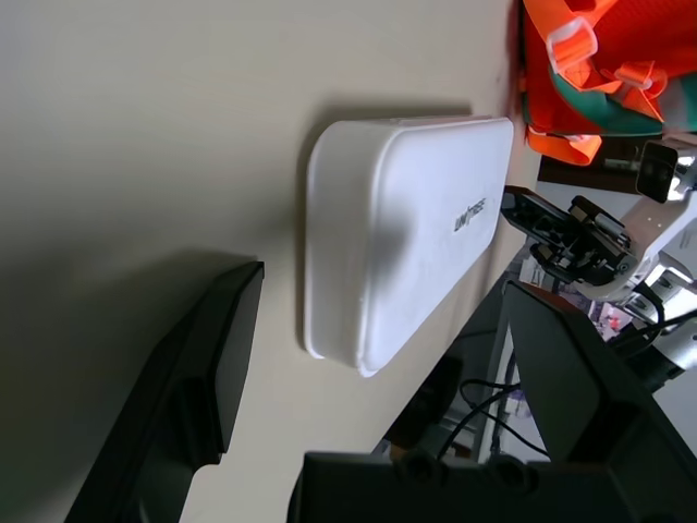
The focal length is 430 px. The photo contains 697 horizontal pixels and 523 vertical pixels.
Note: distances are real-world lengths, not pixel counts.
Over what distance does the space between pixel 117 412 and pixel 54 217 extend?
48mm

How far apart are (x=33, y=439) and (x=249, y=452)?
8.0 centimetres

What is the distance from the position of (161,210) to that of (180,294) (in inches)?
0.89

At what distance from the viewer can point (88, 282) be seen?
86 millimetres

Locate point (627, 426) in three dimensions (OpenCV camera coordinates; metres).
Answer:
(0.051, 0.030, 0.078)

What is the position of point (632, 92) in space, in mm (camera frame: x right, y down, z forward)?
(222, -135, 334)

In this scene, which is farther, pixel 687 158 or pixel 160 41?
pixel 687 158

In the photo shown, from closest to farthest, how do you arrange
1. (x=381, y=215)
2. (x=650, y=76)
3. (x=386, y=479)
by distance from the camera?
(x=386, y=479), (x=381, y=215), (x=650, y=76)

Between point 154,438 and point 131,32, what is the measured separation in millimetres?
74

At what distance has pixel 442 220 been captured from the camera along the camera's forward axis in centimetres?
18.7

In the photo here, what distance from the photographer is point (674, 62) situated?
1.066 feet

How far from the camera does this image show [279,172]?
0.130 meters

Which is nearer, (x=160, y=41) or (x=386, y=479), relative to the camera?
(x=386, y=479)

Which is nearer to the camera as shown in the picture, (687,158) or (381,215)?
(381,215)

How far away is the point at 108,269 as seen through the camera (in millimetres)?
89

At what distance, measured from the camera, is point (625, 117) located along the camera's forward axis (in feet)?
1.149

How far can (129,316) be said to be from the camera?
0.316 ft

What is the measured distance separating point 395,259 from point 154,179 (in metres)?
0.084

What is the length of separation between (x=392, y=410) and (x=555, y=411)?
0.210 meters

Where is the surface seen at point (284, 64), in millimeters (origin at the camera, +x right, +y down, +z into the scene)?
(-18, -56, 121)

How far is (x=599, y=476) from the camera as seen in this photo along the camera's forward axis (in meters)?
0.062

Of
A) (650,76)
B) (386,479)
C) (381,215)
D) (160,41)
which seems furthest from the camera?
(650,76)

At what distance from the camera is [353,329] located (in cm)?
14.8
